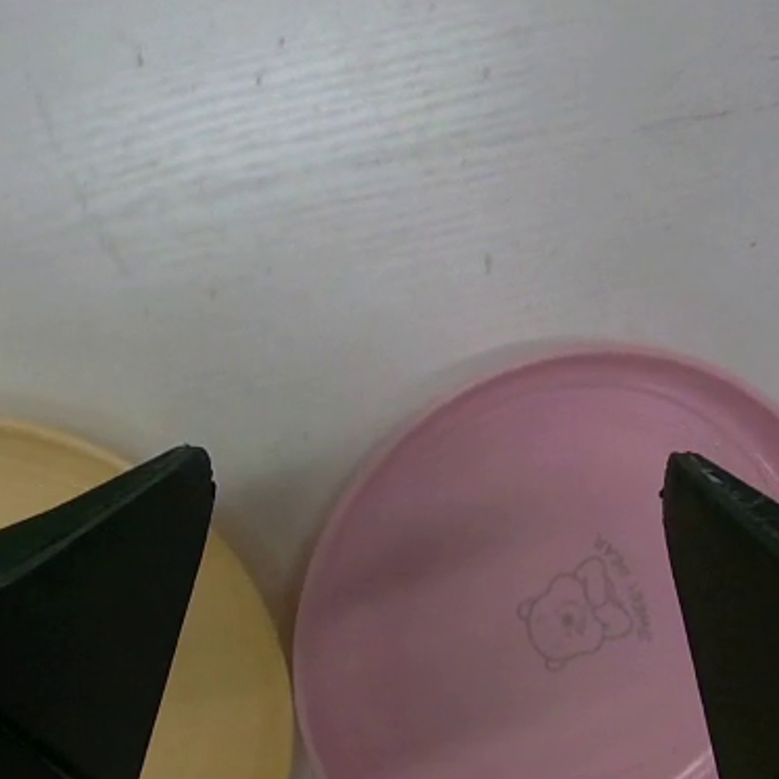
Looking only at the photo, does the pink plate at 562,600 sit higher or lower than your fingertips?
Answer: lower
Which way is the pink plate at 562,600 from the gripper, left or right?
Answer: right
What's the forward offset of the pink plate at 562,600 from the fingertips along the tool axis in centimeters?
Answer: 4.1 centimetres
